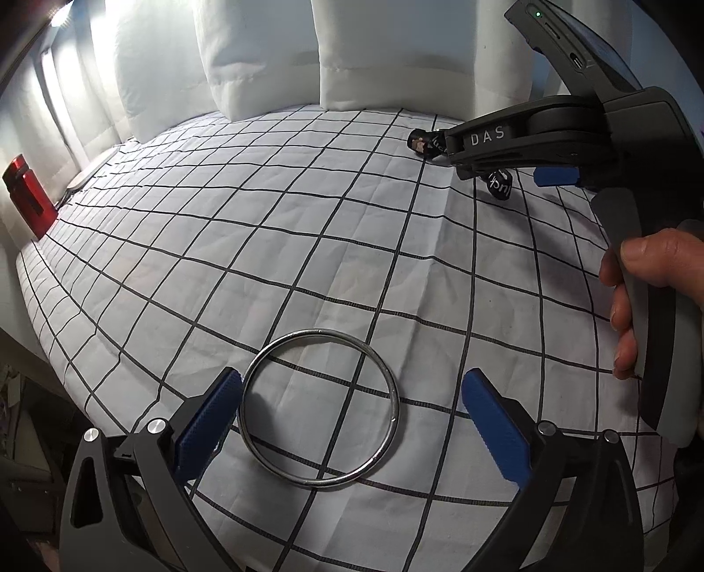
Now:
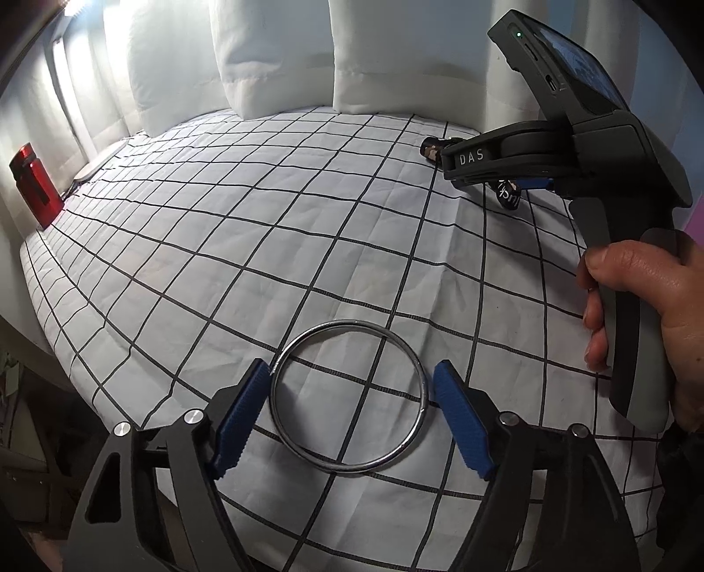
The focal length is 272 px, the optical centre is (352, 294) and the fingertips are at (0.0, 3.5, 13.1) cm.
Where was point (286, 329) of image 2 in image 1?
[268, 330]
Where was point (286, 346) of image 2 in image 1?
[261, 351]
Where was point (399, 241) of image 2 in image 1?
[385, 236]
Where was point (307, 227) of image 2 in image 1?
[291, 226]
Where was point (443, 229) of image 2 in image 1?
[431, 222]
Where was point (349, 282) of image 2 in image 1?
[333, 280]
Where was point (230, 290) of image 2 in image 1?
[214, 292]
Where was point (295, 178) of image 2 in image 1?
[280, 177]
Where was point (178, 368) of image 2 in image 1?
[164, 373]
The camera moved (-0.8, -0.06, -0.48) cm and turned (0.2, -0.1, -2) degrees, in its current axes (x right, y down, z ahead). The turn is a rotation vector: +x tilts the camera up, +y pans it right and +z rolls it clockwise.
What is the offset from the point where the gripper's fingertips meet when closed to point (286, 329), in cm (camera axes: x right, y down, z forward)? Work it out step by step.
Same point in image 1: (268, 330)
Lens distortion: small
Corrected for the turn = (268, 330) rotated by (-0.2, 0.1, 2) degrees = (267, 328)
Parallax in x = 267 - 286 = -19 px
Pixels from centre = 267 - 352 = -85 px
Depth = (focal length * move right - pixels from centre * move ahead) / parallax = (272 * (-0.8) - (-85) * (-0.48)) / (-19) = (-217.6 - 40.8) / (-19) = -258.4 / (-19) = 13.6 cm
Right of the camera = (x - centre x) * depth / focal length = (286 - 352) * 13.6 / 272 = -3.3 cm
Down from the camera = (y - centre y) * depth / focal length = (329 - 294) * 13.6 / 272 = 1.8 cm
Offset = (right, down, depth) - fingertips = (-3.3, 1.8, 13.6) - (0.0, 3.5, 13.1) = (-3.3, -1.7, 0.5) cm
Between the fingers? maybe
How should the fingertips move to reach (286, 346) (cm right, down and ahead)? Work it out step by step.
Same point in image 1: (261, 351)
Lens distortion: too large to triangulate
Depth by eye ~ 12.9 cm
Right of the camera = (x - centre x) * depth / focal length = (286 - 352) * 12.9 / 272 = -3.1 cm
Down from the camera = (y - centre y) * depth / focal length = (346 - 294) * 12.9 / 272 = 2.5 cm
Offset = (right, down, depth) - fingertips = (-3.1, 2.5, 12.9) - (0.0, 3.5, 13.1) = (-3.1, -1.0, -0.2) cm
Between the fingers? maybe
